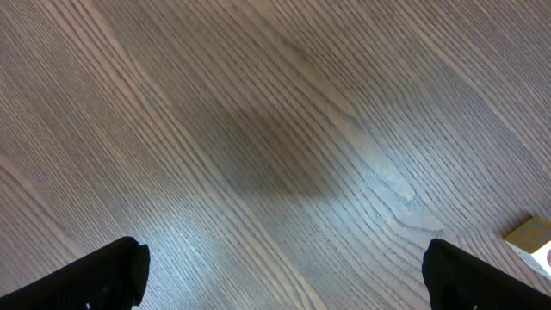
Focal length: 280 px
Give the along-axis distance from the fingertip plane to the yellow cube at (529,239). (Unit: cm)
About 9.0 centimetres along the axis.
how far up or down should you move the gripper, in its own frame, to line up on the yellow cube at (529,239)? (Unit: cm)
Go 7.7 centimetres down.
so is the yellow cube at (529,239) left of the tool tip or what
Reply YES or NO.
NO.
